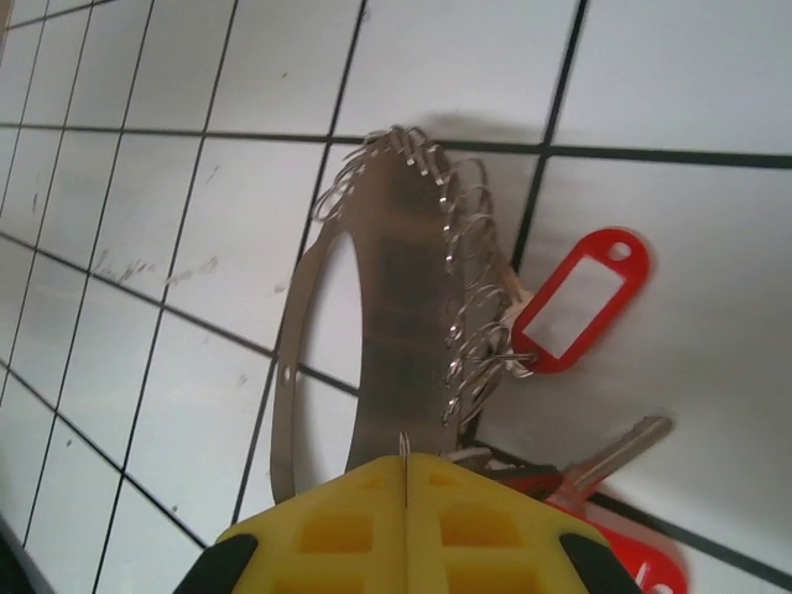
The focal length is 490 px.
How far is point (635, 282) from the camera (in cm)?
14.0
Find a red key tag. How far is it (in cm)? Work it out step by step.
Location: (600, 275)
Edges: (537, 353), (635, 233)
Apparent size = √((635 − 537)² + (353 − 233)²) = 155 px
True size ≈ 4.6 cm
Depth = focal length × true size ÷ apparent size = 490 × 4.6 ÷ 155 = 14.5 cm
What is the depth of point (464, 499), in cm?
7.2
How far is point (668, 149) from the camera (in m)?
0.14
